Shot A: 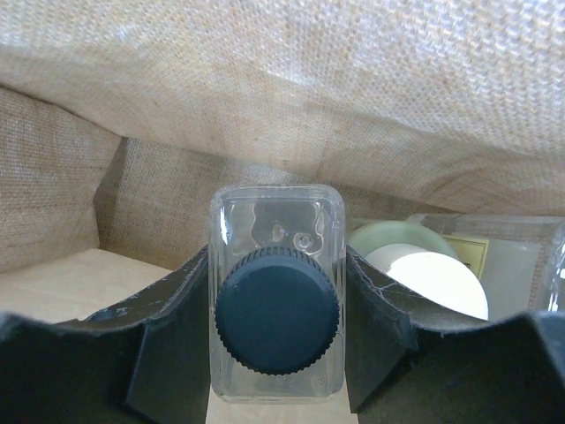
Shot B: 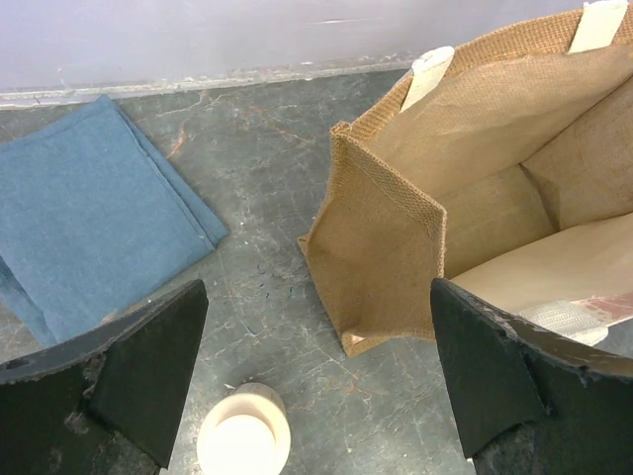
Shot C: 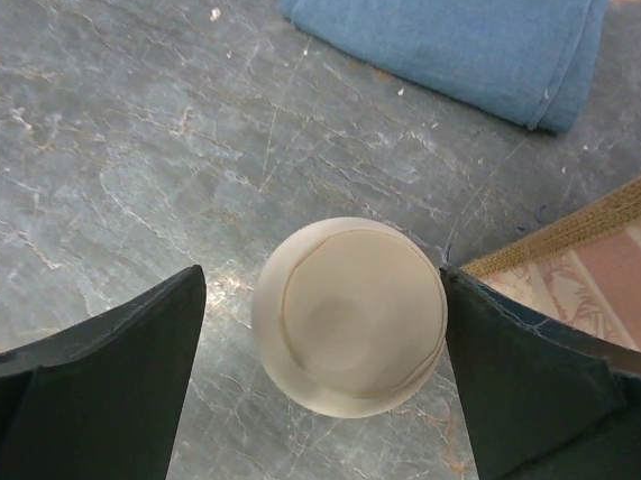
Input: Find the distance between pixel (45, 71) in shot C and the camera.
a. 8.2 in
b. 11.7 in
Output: b
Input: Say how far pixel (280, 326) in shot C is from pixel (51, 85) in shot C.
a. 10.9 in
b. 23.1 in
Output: a
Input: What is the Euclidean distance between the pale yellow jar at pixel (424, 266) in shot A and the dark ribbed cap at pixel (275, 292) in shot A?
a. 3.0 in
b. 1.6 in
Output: a
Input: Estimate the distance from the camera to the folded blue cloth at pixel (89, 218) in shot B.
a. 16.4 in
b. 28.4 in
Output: a
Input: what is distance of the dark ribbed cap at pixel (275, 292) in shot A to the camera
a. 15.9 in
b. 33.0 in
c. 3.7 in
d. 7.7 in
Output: c
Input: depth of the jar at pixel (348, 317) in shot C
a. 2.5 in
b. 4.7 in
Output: b
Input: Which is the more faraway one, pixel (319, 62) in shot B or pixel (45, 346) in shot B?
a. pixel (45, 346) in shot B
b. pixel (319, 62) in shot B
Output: b
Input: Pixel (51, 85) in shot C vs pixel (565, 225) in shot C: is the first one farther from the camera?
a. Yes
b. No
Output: a
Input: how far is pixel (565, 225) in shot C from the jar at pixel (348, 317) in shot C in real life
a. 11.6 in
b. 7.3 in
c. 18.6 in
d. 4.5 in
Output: d
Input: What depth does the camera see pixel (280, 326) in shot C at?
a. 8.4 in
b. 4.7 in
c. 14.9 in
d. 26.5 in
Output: b
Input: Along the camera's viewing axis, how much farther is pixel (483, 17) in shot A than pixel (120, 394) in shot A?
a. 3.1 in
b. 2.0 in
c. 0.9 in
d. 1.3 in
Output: b
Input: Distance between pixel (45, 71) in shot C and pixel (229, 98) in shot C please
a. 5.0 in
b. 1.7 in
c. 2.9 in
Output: a
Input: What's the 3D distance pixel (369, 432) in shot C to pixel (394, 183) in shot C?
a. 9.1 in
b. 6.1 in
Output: b
